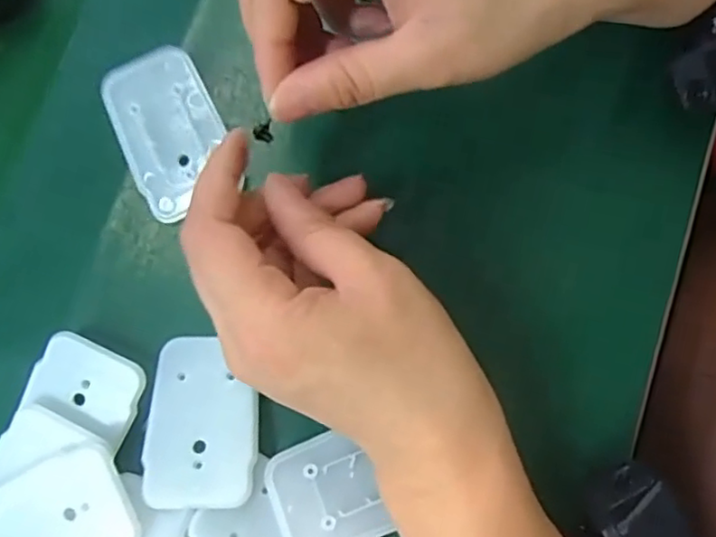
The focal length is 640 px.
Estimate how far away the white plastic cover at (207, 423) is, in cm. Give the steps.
Opposite edges: (199, 337), (199, 508)
True span ≈ 7.0 cm
Apparent span = 508 − 337 = 171 px
Distance from the camera = focal length × true span / apparent span = 640 × 7.0 / 171 = 26.2 cm
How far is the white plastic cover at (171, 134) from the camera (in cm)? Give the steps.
Opposite edges: (115, 67), (184, 217)
True span ≈ 7.2 cm
Apparent span = √((184 − 115)² + (217 − 67)²) = 165 px
Distance from the camera = focal length × true span / apparent span = 640 × 7.2 / 165 = 27.9 cm
